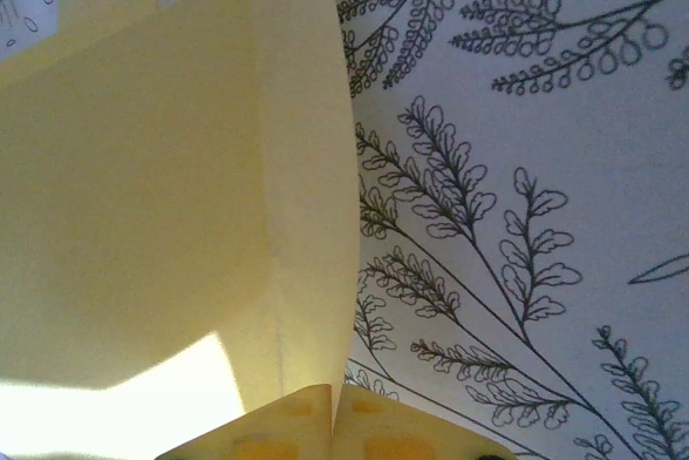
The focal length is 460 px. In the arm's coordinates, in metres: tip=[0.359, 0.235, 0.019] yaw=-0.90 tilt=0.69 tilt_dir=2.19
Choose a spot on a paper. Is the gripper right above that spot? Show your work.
Paper: pixel (124, 185)
Going straight down, the gripper lands at: (350, 388)
Offset right in the picture: about -0.050 m
Offset up in the picture: about 0.041 m
Picture right, in the arm's axes = (cos(yaw), sin(yaw)) = (cos(-0.90), sin(-0.90)) = (0.622, -0.783)
Picture up, in the arm's axes = (-sin(yaw), cos(yaw)) = (0.783, 0.622)
Move = offset right * picture right + offset up * picture up = -0.050 * (0.622, -0.783) + 0.041 * (0.783, 0.622) = (0.001, 0.065) m
Target = tip + move = (0.359, 0.235) + (0.001, 0.065) = (0.360, 0.300) m
Length of the move = sqrt(0.001^2 + 0.065^2) = 0.065 m
Lined up (within 0.02 m)? 0.065 >= 0.02, so no
